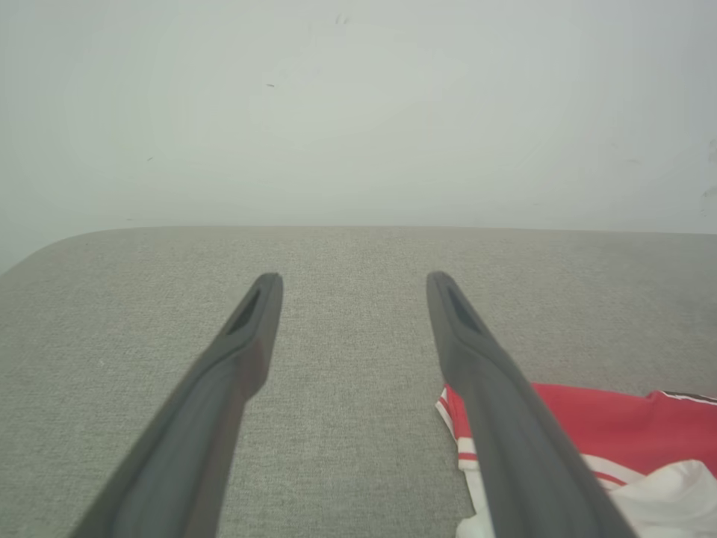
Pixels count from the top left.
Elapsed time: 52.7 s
[request] Estimate the camera's range to the surface at x=19, y=376. [inches]
[reply] 10.4in
[request] closer to camera: the surface at x=498, y=293 or the garment located at x=638, y=433?
[reply] the garment located at x=638, y=433
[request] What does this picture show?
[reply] Two grey gripper fingers extend over a grey textured surface in front of a pale wall, with a crumpled piece of fabric at the lower right.
[request] I need to know: is the surface at x=51, y=504 over 4.1in from the camera? Reply YES or NO.
[reply] YES
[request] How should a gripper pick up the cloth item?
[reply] Pinch a raised fold gently, then lift.
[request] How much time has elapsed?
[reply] The elapsed time is 52.7 seconds.
